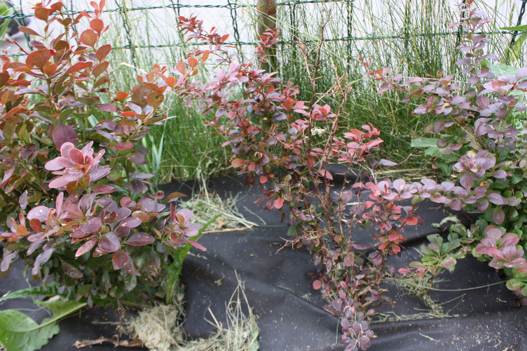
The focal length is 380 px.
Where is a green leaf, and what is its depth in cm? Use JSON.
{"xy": [178, 264], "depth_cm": 37.1}
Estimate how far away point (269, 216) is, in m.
0.46
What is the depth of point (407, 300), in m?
0.36
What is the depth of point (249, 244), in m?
0.42
